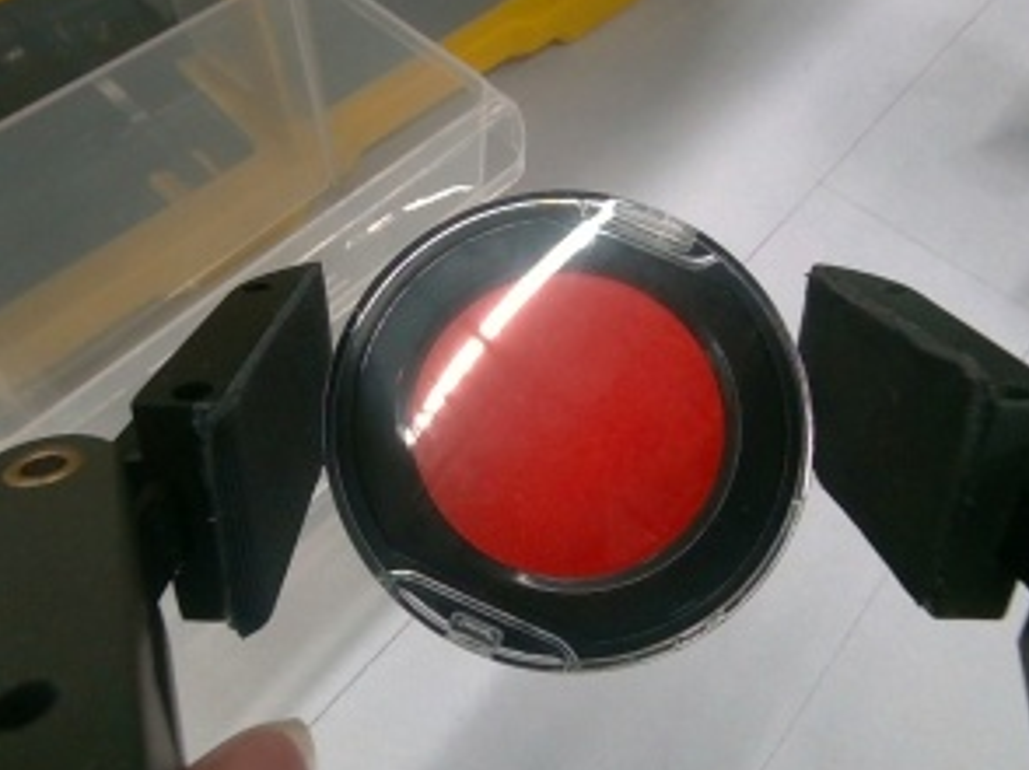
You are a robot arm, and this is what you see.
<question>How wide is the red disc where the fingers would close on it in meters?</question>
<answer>approx. 0.037 metres</answer>
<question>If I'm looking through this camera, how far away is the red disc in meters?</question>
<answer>approx. 0.089 metres</answer>
